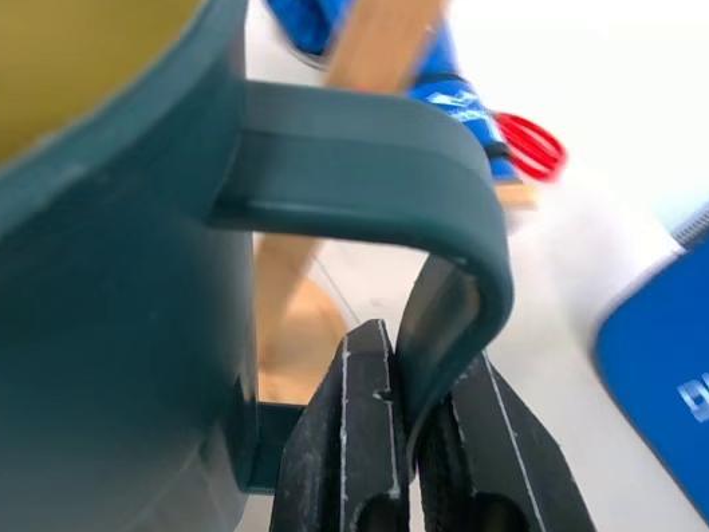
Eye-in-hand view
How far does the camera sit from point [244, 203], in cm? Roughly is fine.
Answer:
5 centimetres
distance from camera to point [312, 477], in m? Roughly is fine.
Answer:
0.06 metres
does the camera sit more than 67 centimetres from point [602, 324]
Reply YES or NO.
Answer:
NO
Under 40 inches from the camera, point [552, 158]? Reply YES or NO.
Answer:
YES
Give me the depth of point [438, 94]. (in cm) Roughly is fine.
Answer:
41 centimetres
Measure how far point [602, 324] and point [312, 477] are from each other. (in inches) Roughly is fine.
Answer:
12 inches
